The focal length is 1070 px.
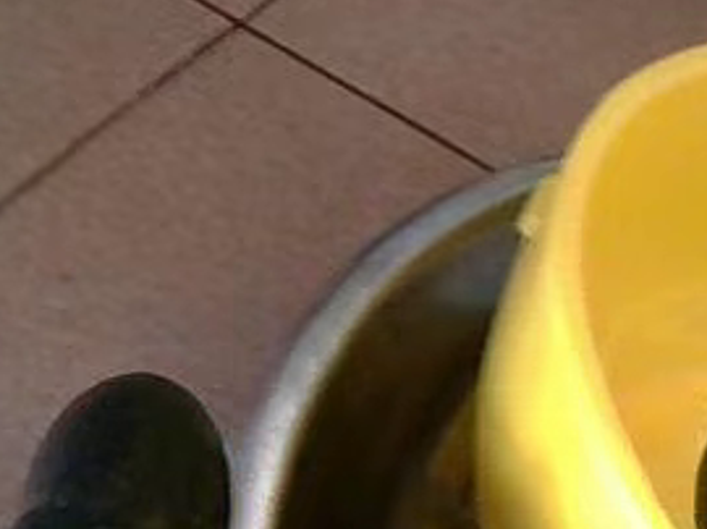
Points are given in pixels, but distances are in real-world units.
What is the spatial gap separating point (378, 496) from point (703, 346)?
0.196ft

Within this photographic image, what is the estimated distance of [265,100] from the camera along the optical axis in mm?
197

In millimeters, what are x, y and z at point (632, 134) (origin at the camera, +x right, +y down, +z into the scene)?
(33, -15, 124)

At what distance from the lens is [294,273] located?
0.170 meters

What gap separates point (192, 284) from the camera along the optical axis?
0.542 ft

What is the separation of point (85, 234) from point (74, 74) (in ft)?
0.121

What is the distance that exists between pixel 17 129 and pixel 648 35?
0.445 feet

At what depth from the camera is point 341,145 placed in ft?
0.634

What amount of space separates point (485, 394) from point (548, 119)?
0.379 feet

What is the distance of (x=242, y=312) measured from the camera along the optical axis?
6.42 inches

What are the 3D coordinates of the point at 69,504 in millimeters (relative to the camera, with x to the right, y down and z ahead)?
(-21, 18, 78)

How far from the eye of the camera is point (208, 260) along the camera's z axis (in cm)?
16.9

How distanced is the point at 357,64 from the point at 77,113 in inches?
2.16

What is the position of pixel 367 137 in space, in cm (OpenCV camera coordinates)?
(0.3, -2.3, 19.6)

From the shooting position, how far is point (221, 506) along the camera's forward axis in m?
0.092

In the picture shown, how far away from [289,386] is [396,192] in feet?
0.176

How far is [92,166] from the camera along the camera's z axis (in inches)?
7.01

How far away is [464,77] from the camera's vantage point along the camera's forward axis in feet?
0.700
